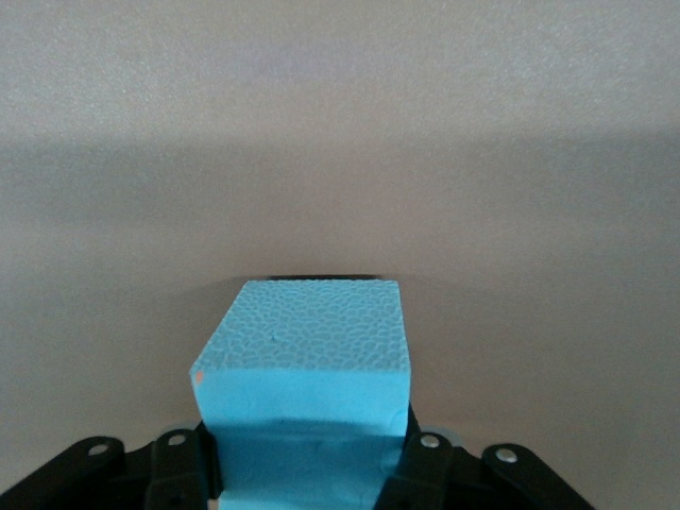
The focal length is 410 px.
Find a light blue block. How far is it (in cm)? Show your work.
Location: (301, 376)
Edge pixels: (196, 395), (408, 395)
Span in the image = 408 - 196 = 212 px
Physical span: about 5.8 cm
Depth = focal length * physical span / span in the image = 410 * 5.8 / 212 = 11.2 cm
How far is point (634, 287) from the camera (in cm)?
16.6
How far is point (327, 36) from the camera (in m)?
0.140
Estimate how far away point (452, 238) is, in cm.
16.2
